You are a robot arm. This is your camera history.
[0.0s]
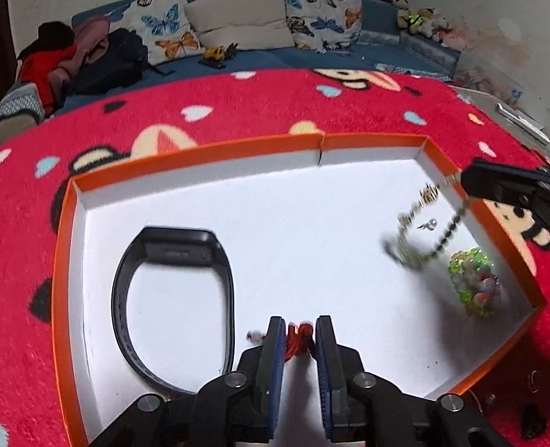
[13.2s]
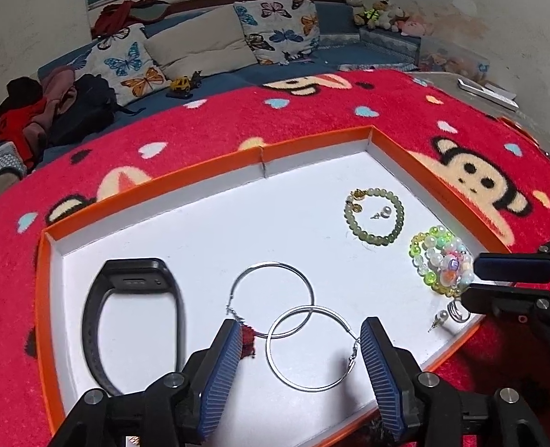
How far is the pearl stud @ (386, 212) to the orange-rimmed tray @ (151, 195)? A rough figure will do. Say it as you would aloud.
one hundred seventy-seven millimetres

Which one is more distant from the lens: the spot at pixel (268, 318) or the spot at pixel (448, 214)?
the spot at pixel (448, 214)

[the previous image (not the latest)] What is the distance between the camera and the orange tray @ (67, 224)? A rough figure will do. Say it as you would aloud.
one hundred thirty-nine millimetres

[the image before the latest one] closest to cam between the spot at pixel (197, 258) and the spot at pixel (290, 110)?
the spot at pixel (197, 258)

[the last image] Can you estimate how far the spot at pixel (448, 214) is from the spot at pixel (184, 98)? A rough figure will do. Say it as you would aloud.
one thousand two hundred fifty millimetres

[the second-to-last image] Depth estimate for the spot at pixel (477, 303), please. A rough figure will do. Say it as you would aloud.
one hundred fifty-three millimetres

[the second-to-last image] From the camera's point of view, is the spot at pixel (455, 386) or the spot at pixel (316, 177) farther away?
the spot at pixel (316, 177)

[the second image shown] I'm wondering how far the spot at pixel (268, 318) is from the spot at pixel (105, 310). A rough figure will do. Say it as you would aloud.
one hundred six millimetres

